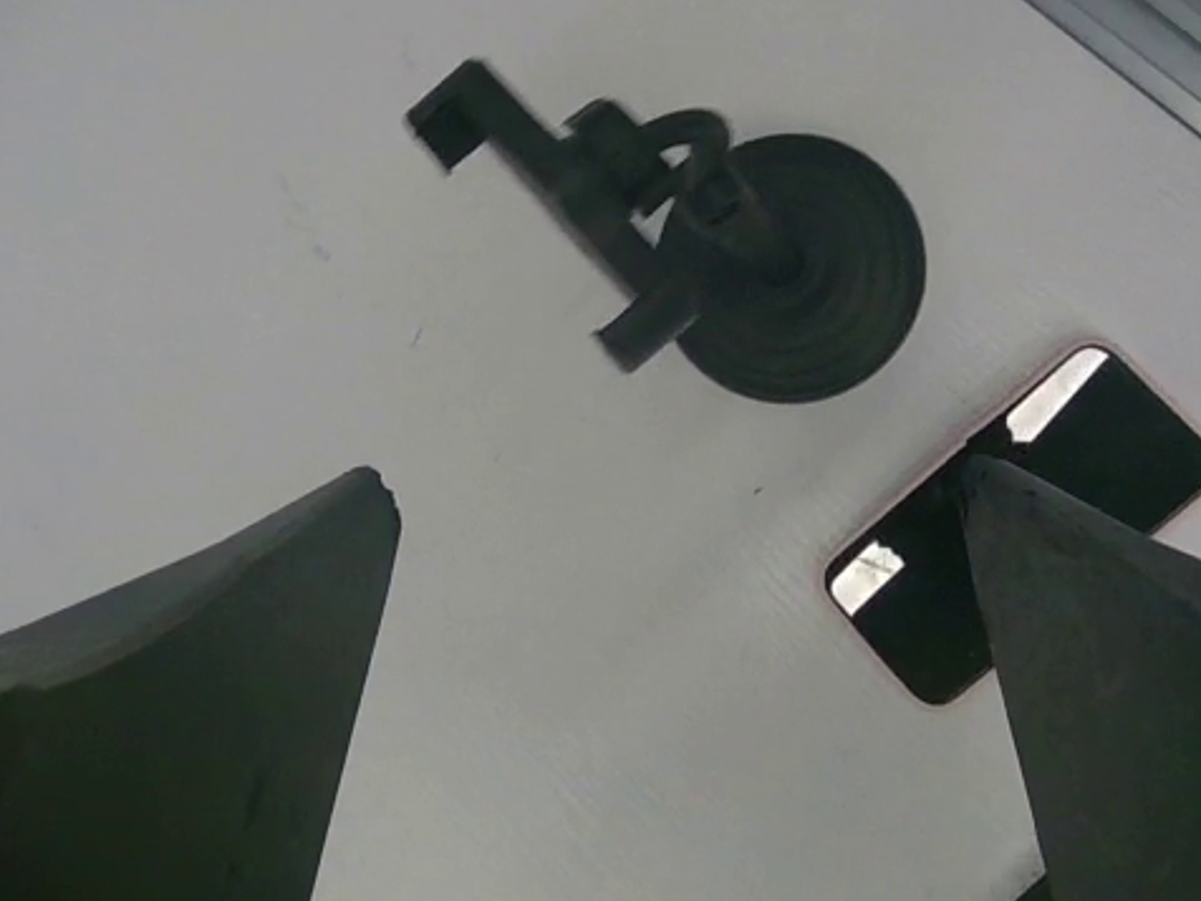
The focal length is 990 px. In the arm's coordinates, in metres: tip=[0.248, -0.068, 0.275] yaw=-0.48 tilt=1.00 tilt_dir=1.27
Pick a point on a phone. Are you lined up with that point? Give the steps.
Phone: at (1091, 430)
Where the gripper would land, going straight down: (854, 467)
Error right in the picture ≈ 0.089 m
Error up in the picture ≈ 0.015 m
Picture right, in the arm's axes = (cos(yaw), sin(yaw)) = (cos(-0.48), sin(-0.48)) = (0.887, -0.462)
Picture up, in the arm's axes = (-sin(yaw), cos(yaw)) = (0.462, 0.887)
Move = error right * picture right + error up * picture up = 0.089 * (0.887, -0.462) + 0.015 * (0.462, 0.887) = (0.086, -0.028) m
Target = tip + move = (0.248, -0.068) + (0.086, -0.028) = (0.334, -0.096) m
Distance to move = sqrt(0.086^2 + (-0.028)^2) = 0.090 m
Lined up (within 0.02 m)? 0.090 >= 0.02, so no
